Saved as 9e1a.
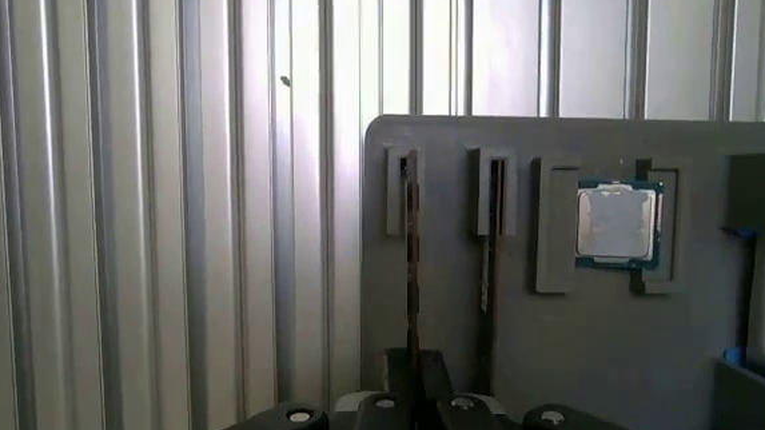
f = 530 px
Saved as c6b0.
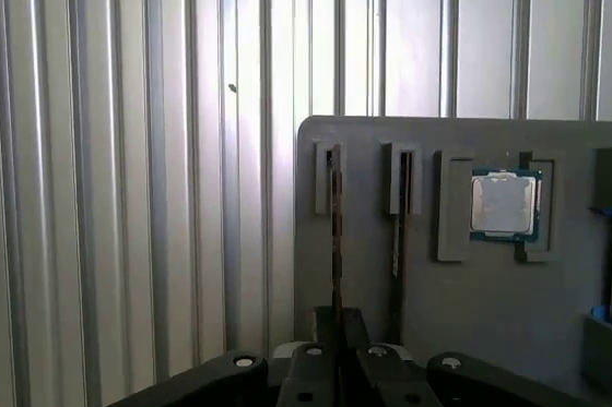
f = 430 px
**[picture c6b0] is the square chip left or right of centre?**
right

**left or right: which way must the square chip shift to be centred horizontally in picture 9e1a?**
left

